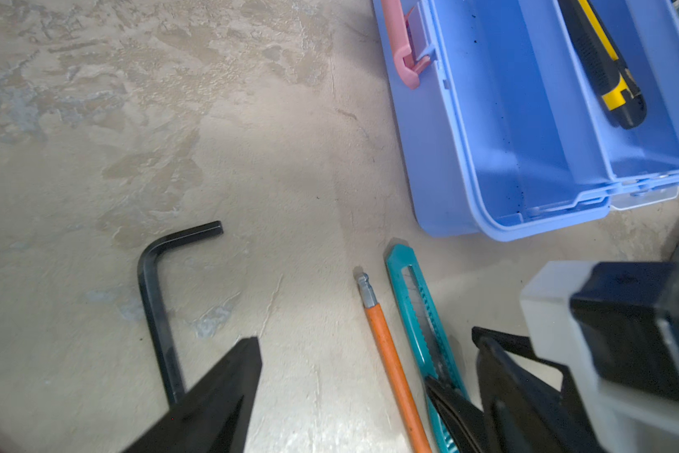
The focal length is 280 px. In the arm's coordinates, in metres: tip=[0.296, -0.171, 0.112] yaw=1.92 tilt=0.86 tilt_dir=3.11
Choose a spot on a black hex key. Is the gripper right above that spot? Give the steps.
Black hex key: at (157, 300)
Where the gripper would land: (303, 326)
Gap right in the picture ~ -0.081 m
Gap up in the picture ~ 0.017 m
Picture right, in the arm's axes = (cos(yaw), sin(yaw)) = (cos(1.92), sin(1.92)) = (-0.342, 0.940)
Picture up, in the arm's axes = (-sin(yaw), cos(yaw)) = (-0.940, -0.342)
Move = gap right * picture right + gap up * picture up = -0.081 * (-0.342, 0.940) + 0.017 * (-0.940, -0.342) = (0.012, -0.082) m
New position = tip + move = (0.296, -0.171) + (0.012, -0.082) = (0.308, -0.253) m
Length of the move = sqrt(0.012**2 + (-0.082)**2) = 0.083 m
Lined up (within 0.02 m)? 0.083 >= 0.02, so no
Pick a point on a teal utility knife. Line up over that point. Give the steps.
Teal utility knife: at (414, 300)
Where the gripper would land: (303, 326)
Gap right in the picture ~ 0.083 m
Gap up in the picture ~ 0.014 m
Picture right, in the arm's axes = (cos(yaw), sin(yaw)) = (cos(1.92), sin(1.92)) = (-0.342, 0.940)
Picture up, in the arm's axes = (-sin(yaw), cos(yaw)) = (-0.940, -0.342)
Move = gap right * picture right + gap up * picture up = 0.083 * (-0.342, 0.940) + 0.014 * (-0.940, -0.342) = (-0.042, 0.073) m
New position = tip + move = (0.296, -0.171) + (-0.042, 0.073) = (0.254, -0.098) m
Length of the move = sqrt((-0.042)**2 + 0.073**2) = 0.084 m
Lined up to begin with (within 0.02 m)? 0.084 >= 0.02, so no
